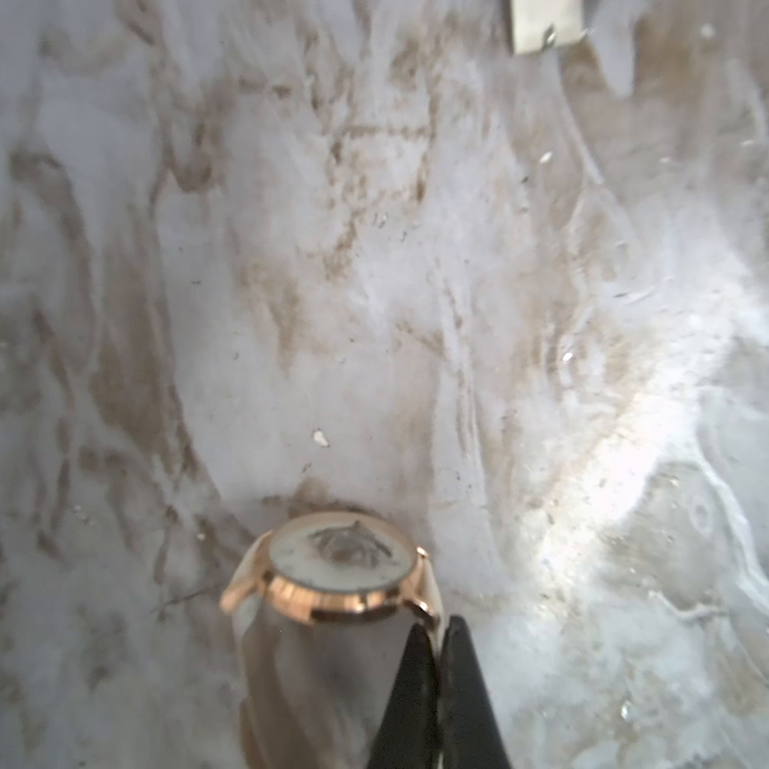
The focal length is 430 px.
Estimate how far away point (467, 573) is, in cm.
10.3
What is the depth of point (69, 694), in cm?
10.4
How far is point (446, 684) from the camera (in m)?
0.073
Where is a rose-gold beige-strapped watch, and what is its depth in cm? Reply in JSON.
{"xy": [344, 586], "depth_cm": 9.1}
